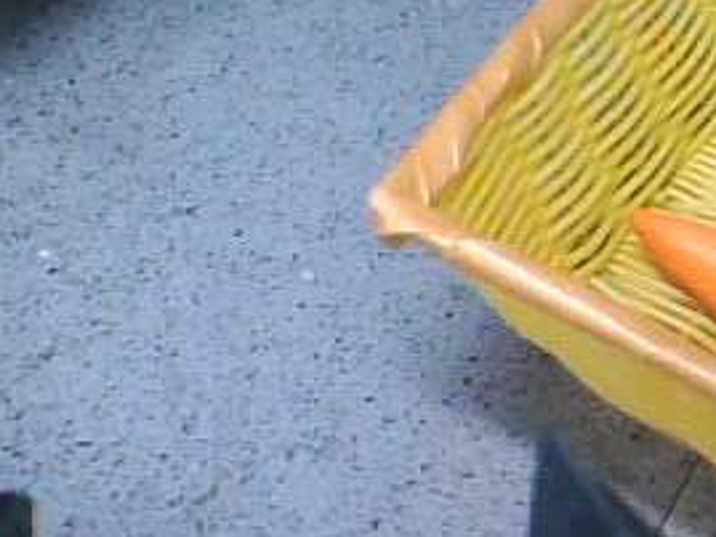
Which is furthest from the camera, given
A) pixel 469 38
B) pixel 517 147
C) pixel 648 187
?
pixel 469 38

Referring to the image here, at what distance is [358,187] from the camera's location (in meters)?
0.414

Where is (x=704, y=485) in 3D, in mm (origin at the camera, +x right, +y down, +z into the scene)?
(89, 56, 350)

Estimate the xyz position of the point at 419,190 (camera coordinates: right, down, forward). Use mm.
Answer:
(14, -18, 306)

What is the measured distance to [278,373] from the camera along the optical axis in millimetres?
368

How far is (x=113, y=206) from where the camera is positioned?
40.6cm

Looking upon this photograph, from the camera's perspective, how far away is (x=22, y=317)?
377 millimetres

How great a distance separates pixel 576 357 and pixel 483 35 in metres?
0.181

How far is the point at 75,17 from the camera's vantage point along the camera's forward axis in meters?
0.462

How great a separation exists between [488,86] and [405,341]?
82mm

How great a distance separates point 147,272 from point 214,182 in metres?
0.041

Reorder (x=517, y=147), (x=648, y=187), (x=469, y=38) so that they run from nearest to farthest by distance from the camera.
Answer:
(x=517, y=147)
(x=648, y=187)
(x=469, y=38)

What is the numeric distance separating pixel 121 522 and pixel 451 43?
21.0cm

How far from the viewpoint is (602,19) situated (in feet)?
1.228

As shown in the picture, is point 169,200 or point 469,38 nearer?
point 169,200

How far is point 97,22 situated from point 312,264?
13.5 centimetres

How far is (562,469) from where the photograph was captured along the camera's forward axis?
107 millimetres

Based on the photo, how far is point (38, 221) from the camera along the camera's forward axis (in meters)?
0.401

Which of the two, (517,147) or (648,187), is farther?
(648,187)

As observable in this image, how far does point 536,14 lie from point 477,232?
0.092 m

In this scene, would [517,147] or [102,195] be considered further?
[102,195]

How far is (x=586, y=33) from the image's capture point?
36.8 cm

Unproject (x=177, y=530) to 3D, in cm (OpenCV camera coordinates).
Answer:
(-4.6, 6.7, 33.6)
